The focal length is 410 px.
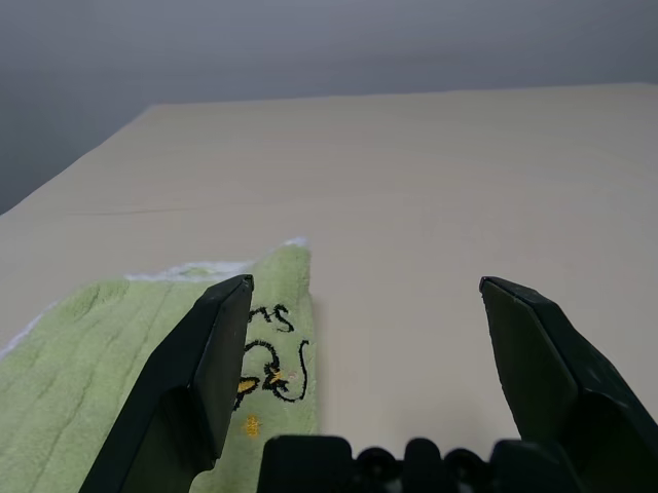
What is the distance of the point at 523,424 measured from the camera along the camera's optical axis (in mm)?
91

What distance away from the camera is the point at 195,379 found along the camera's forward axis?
0.076 metres

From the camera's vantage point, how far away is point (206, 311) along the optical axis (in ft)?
0.311

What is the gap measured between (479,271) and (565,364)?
220 mm

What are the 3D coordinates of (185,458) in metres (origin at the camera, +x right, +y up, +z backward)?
(-0.028, -0.041, -0.079)

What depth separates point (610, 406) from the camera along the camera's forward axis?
6.9 cm

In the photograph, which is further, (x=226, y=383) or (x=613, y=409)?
(x=226, y=383)

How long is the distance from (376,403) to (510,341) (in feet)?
0.389

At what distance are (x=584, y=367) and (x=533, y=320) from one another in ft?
0.051

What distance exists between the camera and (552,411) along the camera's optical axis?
0.261 feet

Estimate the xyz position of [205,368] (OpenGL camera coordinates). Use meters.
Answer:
(-0.025, -0.024, -0.081)

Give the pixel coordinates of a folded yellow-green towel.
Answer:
(124, 350)

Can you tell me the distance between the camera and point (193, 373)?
0.252 feet

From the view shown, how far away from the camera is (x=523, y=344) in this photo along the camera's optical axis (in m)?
0.093

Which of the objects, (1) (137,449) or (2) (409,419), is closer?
(1) (137,449)

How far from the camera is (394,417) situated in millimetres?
196

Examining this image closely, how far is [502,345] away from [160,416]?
8.2 centimetres

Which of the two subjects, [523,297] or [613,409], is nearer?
[613,409]
